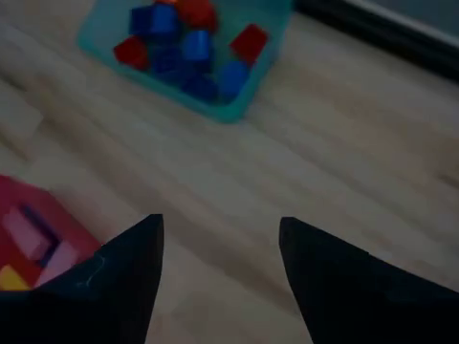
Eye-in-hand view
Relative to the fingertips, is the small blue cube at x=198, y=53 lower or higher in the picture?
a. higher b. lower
a
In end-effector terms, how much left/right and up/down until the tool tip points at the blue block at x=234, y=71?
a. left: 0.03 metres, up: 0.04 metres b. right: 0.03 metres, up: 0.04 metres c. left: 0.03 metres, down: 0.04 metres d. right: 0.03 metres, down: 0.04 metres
b
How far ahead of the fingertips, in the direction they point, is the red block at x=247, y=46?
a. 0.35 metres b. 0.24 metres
b
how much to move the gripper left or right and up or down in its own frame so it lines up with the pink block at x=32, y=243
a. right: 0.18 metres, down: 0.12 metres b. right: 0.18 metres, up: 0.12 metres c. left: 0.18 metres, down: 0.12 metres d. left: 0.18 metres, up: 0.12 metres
c
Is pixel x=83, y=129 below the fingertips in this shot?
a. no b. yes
a
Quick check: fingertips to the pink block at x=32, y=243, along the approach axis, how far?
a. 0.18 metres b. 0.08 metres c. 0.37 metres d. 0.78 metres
a
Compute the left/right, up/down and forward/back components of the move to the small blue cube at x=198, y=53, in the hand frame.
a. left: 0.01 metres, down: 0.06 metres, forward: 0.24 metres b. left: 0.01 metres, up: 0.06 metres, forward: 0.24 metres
b
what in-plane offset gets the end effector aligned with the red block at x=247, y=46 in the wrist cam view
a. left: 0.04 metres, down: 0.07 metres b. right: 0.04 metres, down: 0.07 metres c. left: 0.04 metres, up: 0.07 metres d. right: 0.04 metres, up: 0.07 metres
d
